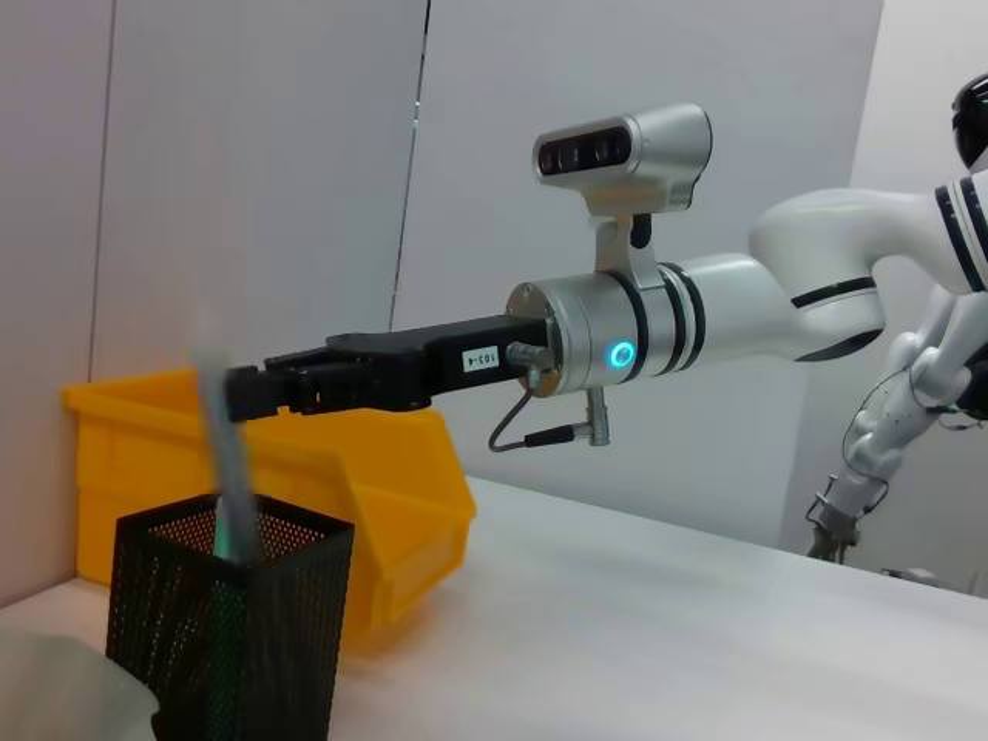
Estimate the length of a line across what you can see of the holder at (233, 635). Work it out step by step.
Actual size ≈ 9.7 cm
Edges: (108, 610), (342, 628)
Size in the image = √((342 − 108)² + (628 − 610)²) = 235 px
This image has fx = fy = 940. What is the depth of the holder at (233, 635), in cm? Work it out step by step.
Depth = focal length × actual size ÷ size in the image = 940 × 9.7 ÷ 235 = 38.8 cm
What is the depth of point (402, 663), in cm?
52.9
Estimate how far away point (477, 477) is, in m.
0.933
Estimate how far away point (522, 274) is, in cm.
89.8
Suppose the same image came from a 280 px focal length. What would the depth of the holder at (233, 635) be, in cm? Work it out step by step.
Depth = focal length × actual size ÷ size in the image = 280 × 9.7 ÷ 235 = 11.6 cm
